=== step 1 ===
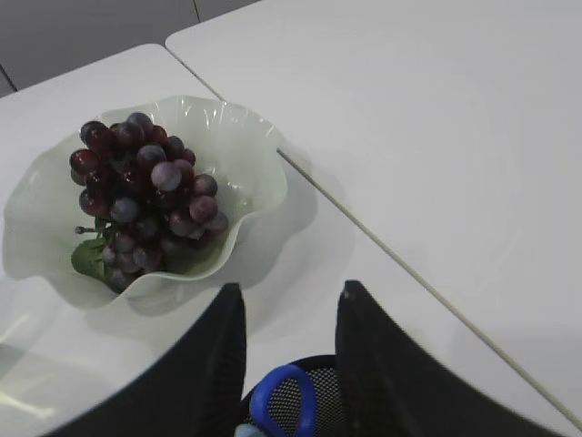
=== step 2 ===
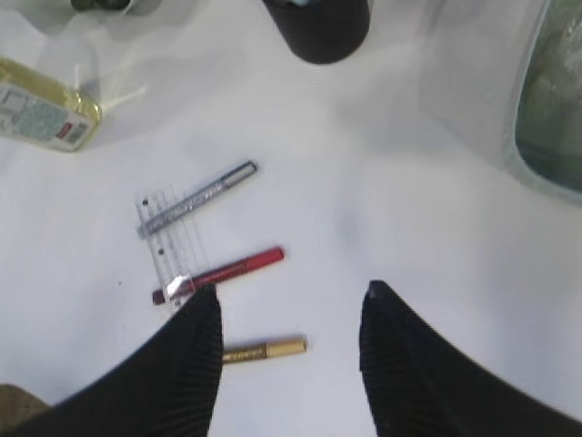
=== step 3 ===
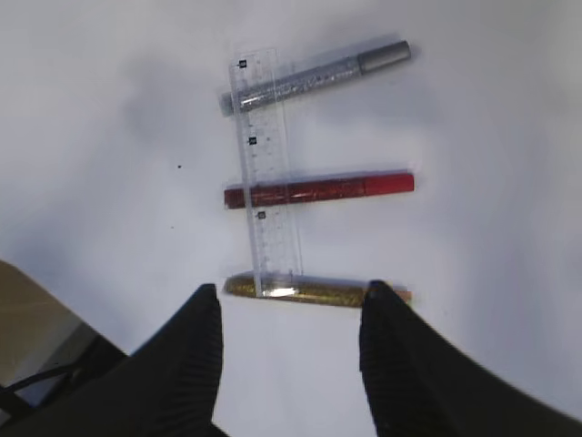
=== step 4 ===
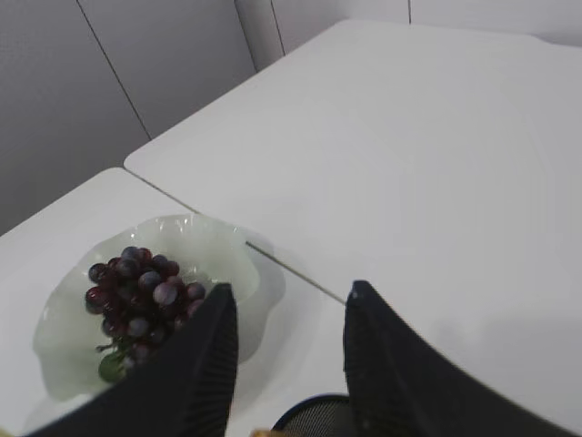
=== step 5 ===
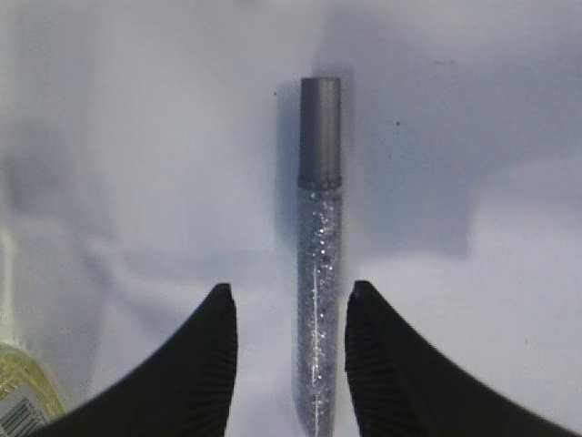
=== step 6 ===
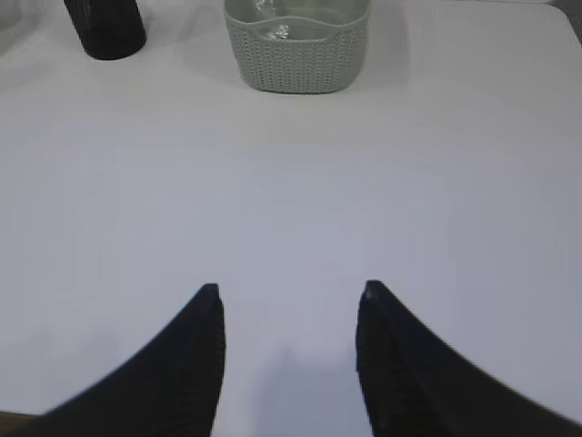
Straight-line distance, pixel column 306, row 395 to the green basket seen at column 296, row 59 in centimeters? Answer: 31.9
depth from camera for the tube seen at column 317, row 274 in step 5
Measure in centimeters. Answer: 14.1
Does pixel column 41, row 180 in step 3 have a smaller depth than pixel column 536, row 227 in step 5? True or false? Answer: False.
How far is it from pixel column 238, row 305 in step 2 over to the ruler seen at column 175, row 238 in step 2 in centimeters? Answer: 8.7
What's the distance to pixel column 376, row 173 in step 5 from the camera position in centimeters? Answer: 14.2
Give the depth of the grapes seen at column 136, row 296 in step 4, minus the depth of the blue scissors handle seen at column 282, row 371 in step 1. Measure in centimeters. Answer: 20.8
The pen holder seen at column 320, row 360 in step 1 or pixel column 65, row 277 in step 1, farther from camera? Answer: pixel column 65, row 277 in step 1
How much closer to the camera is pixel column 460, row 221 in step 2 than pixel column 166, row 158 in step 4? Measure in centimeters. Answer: 36.3
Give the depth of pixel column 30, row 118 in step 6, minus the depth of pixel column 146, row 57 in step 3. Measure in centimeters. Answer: 16.9
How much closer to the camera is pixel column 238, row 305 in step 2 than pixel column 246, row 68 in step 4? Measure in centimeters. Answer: 96.9
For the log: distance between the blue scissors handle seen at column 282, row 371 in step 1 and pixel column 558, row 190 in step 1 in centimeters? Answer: 29.9
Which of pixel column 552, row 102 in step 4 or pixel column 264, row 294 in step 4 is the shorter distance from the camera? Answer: pixel column 264, row 294 in step 4
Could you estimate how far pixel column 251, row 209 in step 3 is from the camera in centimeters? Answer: 30.6
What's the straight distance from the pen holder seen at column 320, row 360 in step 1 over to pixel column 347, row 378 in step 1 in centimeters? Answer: 7.8
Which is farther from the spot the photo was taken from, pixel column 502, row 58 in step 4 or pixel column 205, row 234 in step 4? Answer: pixel column 502, row 58 in step 4
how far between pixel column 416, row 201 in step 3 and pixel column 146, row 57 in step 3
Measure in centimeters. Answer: 21.4
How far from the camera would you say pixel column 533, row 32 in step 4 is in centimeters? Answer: 76.3
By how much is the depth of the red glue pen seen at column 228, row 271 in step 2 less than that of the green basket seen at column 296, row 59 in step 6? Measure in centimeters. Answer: 7.0
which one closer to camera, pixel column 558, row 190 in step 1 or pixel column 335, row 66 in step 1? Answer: pixel column 558, row 190 in step 1
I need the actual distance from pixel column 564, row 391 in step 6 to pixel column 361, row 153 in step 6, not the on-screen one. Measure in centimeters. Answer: 25.6
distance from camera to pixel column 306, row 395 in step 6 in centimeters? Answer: 31.0
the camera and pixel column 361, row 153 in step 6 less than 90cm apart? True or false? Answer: True.
